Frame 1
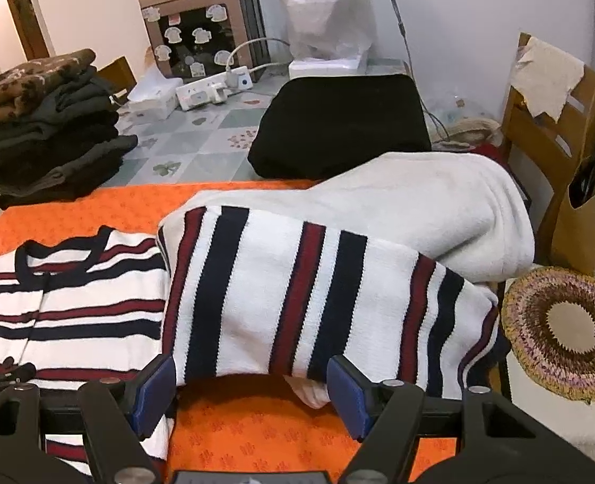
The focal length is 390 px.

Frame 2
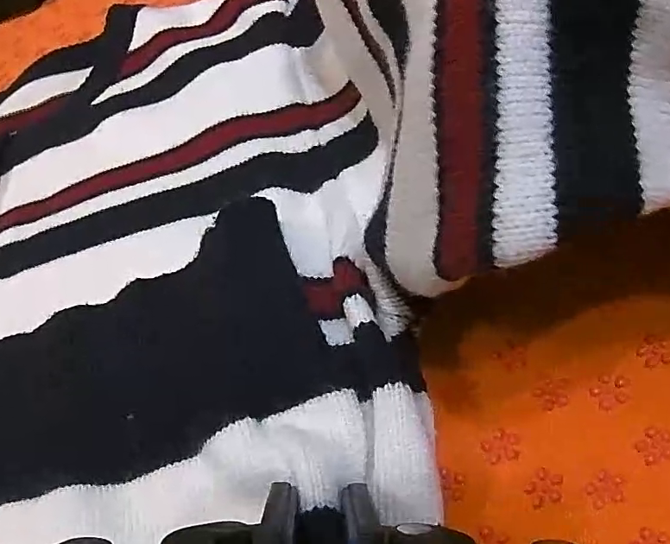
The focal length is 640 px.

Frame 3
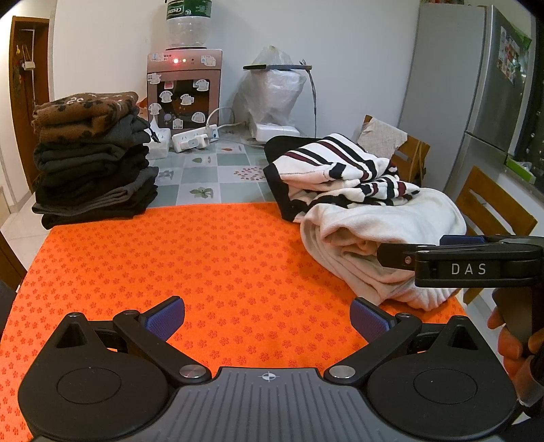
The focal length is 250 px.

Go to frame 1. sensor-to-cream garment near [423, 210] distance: 29.5 cm
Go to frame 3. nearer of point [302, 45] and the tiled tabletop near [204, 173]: the tiled tabletop near [204, 173]
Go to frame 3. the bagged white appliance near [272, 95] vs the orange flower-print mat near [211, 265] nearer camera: the orange flower-print mat
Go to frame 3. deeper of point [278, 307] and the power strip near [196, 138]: the power strip near [196, 138]
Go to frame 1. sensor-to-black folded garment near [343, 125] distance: 54.2 cm
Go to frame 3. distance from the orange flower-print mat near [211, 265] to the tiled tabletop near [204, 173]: 34.3 cm
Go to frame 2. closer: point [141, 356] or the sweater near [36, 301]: point [141, 356]
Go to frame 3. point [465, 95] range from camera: 78.5 cm
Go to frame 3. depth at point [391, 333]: 7.8 cm
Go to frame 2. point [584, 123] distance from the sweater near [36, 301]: 23.1 cm
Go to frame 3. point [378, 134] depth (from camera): 112.0 cm
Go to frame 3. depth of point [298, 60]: 96.3 cm
